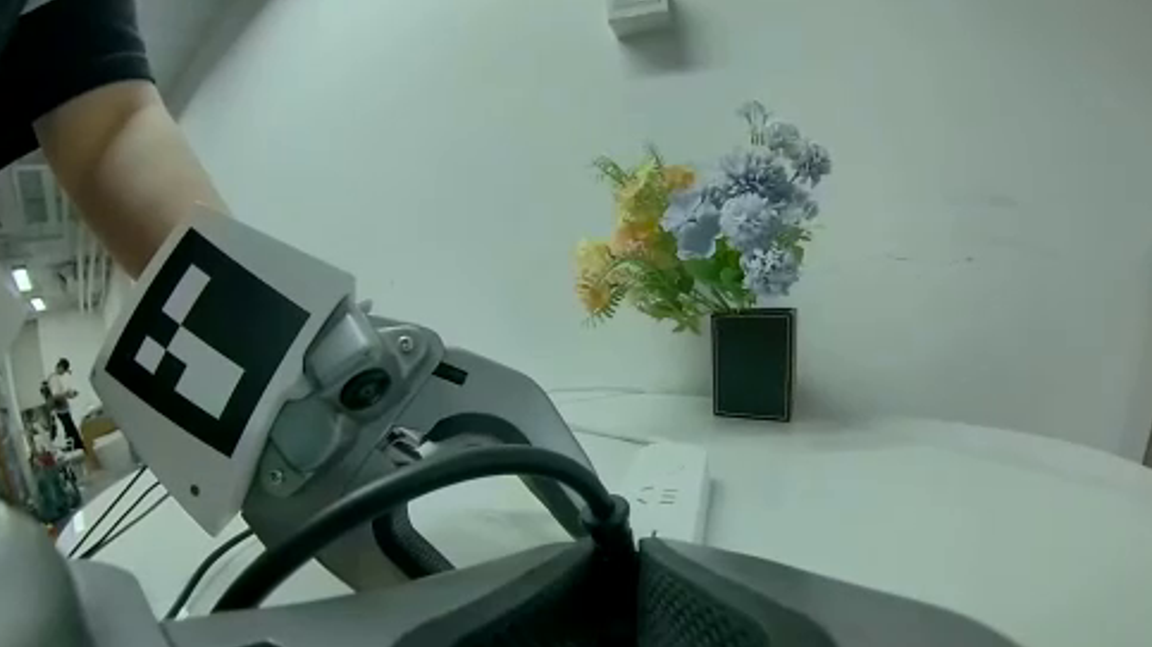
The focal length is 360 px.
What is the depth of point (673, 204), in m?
0.32
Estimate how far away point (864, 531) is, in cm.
19.4
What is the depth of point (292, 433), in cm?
9.6
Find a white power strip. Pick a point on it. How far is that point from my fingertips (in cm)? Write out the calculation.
Where the fingertips would meet: pixel (592, 525), depth: about 10.7 cm
White power strip: pixel (659, 493), depth: about 21.6 cm
Ahead = object depth - fingertip depth = 21.6 - 10.7 = 10.9 cm
Right of the fingertips: about 3.5 cm
Down from the fingertips: about 3.3 cm
Distance = sqrt(ahead^2 + right^2 + down^2) = sqrt(10.9^2 + 3.5^2 + 3.3^2) = 11.9 cm
